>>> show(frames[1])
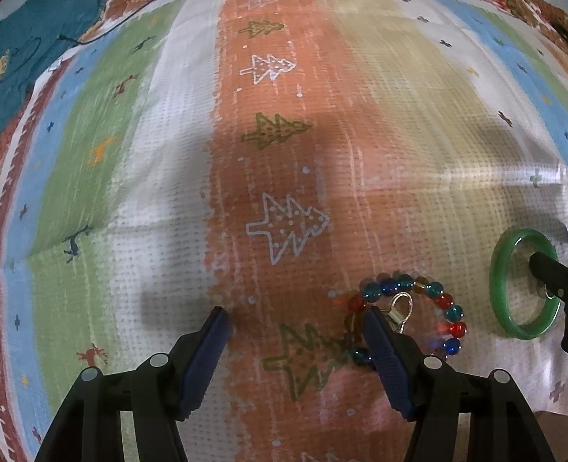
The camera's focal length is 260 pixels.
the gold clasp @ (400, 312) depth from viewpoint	4.5 in
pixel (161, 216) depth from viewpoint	5.2 in
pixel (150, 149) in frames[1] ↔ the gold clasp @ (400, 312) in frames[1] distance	7.2 in
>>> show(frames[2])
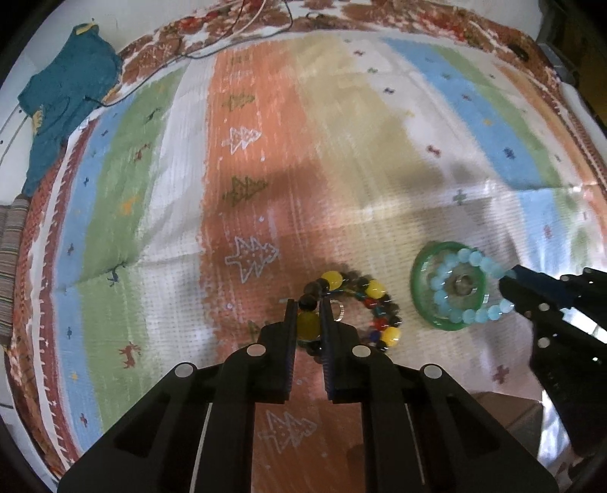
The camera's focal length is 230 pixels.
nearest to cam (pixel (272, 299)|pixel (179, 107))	Pixel (272, 299)
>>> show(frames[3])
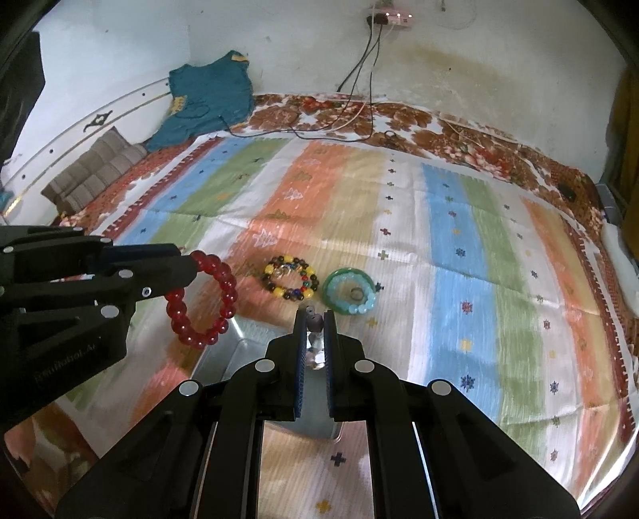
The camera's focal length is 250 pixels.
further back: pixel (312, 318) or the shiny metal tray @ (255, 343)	The shiny metal tray @ (255, 343)
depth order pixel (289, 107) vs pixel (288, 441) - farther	Pixel (289, 107)
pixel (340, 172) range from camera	20.9 in
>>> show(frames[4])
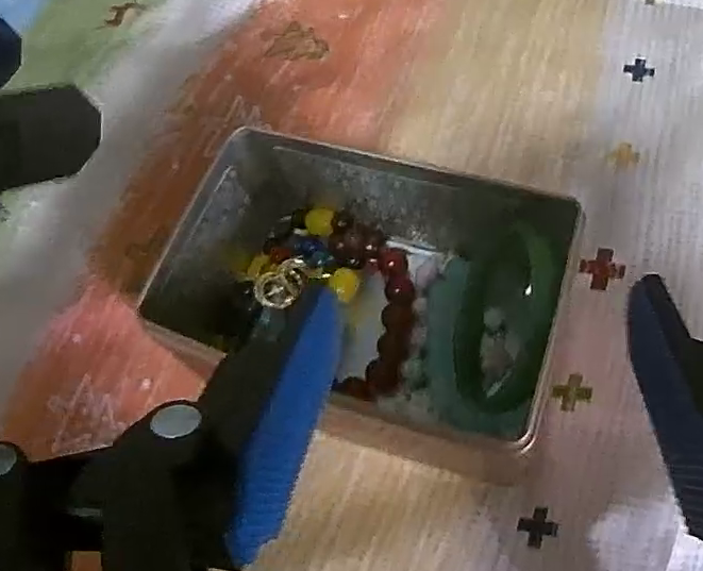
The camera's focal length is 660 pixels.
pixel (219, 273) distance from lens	10.6 in
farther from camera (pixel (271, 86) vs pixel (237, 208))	Pixel (271, 86)
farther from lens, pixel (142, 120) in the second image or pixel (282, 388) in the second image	Pixel (142, 120) in the second image
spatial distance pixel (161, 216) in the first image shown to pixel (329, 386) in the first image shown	4.9 in
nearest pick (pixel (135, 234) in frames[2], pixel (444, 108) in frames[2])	Pixel (135, 234) in frames[2]
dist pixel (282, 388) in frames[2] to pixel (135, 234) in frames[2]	8.3 in
